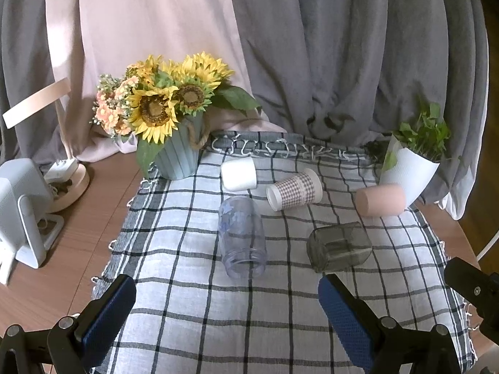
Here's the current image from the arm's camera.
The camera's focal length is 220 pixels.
What is the maximum extent of the cup at [240, 227] (centimetres)? Reply in plain English.
I'd say 13.2 cm.

how wide would u say the cup at [240, 227] is
Use centimetres. Reply in plain English.
Best guess: 6.4 cm.

When you look at this picture and think about how far things are from the camera, which would you say is nearer, the white plant pot at [405, 168] or the cup at [240, 227]? Reply in plain English.
The cup, I think.

